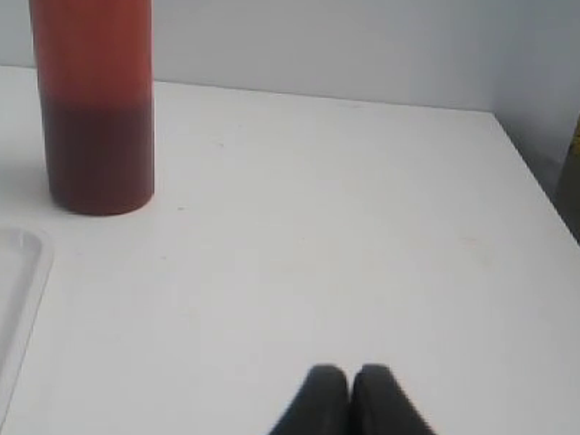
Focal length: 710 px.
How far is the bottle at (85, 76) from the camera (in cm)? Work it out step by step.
True span ≈ 6.7 cm
Opposite edges: (38, 77), (152, 75)
Apparent span = √((152 - 38)² + (77 - 75)²) = 114 px
Depth = focal length · true span / apparent span = 710 · 6.7 / 114 = 41.7 cm
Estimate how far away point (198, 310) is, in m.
0.41
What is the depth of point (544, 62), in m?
0.70
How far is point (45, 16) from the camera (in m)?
0.41
